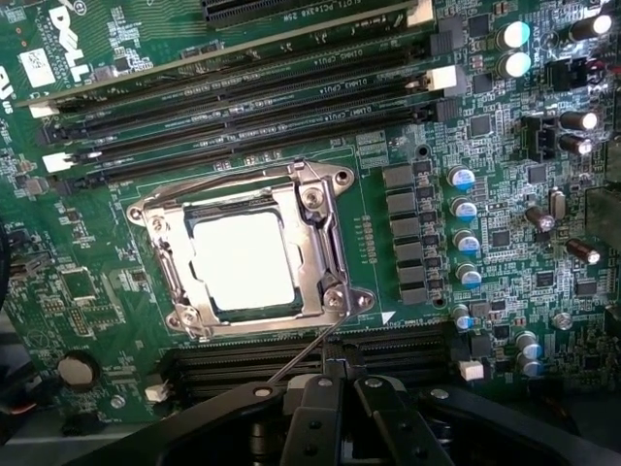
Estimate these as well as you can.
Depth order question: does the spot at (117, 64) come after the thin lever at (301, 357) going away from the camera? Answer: No.
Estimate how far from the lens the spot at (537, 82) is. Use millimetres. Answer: 133 mm.
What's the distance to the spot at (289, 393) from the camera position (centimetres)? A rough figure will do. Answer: 11 cm.
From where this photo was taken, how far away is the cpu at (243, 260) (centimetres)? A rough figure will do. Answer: 16 cm.
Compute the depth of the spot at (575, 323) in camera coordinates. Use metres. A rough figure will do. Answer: 0.16 m.
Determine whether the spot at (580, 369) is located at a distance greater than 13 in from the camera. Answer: No.
